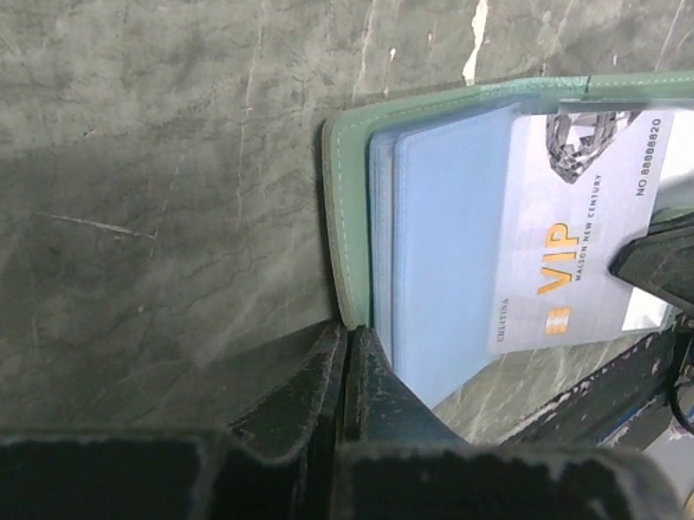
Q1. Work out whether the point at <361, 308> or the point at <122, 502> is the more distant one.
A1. The point at <361, 308>

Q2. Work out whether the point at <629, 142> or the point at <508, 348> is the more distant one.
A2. The point at <508, 348>

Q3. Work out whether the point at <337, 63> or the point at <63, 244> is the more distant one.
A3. The point at <337, 63>

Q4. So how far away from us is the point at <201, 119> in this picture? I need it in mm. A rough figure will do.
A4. 110 mm

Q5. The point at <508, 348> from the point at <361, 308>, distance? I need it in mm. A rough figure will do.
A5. 74 mm

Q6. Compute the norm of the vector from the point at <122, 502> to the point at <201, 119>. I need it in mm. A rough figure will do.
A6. 90 mm

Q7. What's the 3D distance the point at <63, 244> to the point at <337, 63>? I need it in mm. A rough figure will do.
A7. 70 mm

